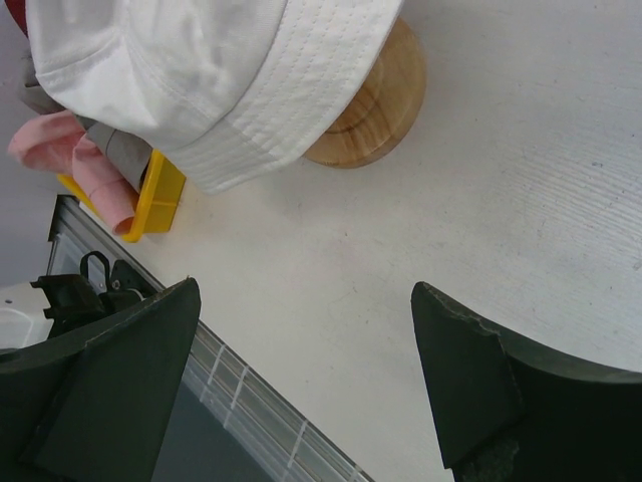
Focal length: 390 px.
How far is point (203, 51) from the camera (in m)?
0.20
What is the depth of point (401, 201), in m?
0.37
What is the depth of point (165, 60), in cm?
21.0
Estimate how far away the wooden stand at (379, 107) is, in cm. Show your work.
True size ≈ 12.5 cm
Opposite edges: (339, 167), (421, 48)
Size in pixels = √((421 − 339)² + (167 − 48)²) = 145 px
Distance from the camera = focal length × true size ÷ size in pixels = 390 × 12.5 ÷ 145 = 33.6 cm
